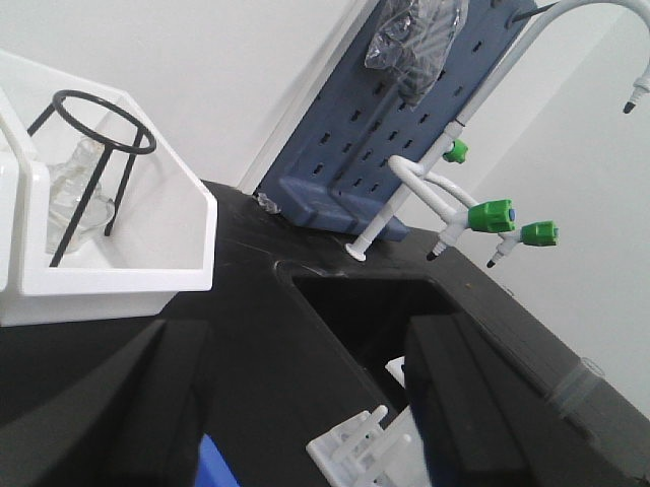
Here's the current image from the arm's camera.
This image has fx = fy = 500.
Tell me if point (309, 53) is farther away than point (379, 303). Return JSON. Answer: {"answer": false}
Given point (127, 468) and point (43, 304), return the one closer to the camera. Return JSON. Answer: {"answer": "point (127, 468)"}
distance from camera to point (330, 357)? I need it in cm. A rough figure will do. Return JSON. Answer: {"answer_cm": 57}
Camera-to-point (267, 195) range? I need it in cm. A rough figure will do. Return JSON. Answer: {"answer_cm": 81}
